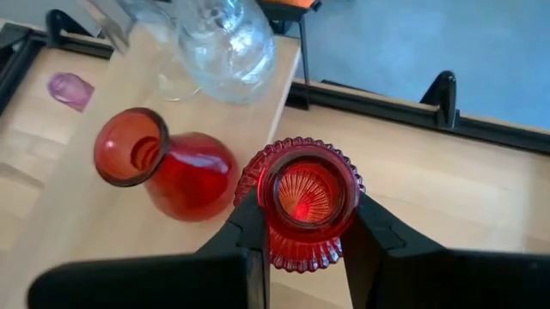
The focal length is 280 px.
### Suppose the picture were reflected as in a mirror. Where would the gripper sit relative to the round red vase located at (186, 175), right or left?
Left

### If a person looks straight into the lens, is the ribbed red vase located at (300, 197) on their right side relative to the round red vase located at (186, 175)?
No

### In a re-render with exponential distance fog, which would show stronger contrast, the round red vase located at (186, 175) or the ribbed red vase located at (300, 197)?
The ribbed red vase

